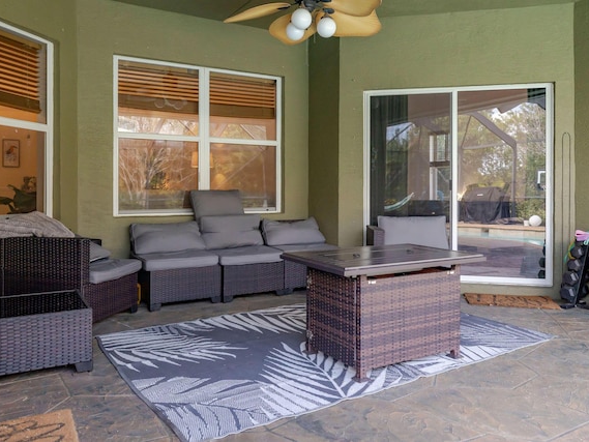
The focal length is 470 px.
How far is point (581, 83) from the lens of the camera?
4.93 meters

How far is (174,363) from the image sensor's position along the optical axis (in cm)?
313

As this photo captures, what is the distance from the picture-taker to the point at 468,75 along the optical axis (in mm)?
5279

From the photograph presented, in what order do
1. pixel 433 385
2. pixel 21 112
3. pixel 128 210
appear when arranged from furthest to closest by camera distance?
pixel 128 210
pixel 21 112
pixel 433 385

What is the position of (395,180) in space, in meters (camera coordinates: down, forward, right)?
(-0.49, 5.67, 1.22)

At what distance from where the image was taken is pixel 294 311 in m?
4.55

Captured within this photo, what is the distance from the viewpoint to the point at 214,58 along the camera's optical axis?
585cm

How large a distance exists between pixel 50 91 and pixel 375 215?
3782mm

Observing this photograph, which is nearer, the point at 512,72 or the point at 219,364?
the point at 219,364

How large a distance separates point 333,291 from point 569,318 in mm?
2618

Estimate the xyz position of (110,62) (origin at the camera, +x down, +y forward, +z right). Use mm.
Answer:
(-1751, 5213, -2037)

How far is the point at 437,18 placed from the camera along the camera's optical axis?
17.6 feet

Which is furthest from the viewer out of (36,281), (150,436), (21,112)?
(21,112)

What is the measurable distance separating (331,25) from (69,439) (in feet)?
10.1

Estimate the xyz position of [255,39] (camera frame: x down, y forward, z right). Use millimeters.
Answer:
(-2337, 6083, -507)

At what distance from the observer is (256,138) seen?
6.29 m

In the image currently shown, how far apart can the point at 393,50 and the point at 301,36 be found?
2137 millimetres

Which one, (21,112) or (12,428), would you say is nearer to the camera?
(12,428)

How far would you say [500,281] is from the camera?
5318 millimetres

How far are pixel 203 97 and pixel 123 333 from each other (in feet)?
10.5

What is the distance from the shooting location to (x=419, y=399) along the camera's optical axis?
8.44 feet

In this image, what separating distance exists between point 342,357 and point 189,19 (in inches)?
178

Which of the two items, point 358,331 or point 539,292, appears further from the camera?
point 539,292
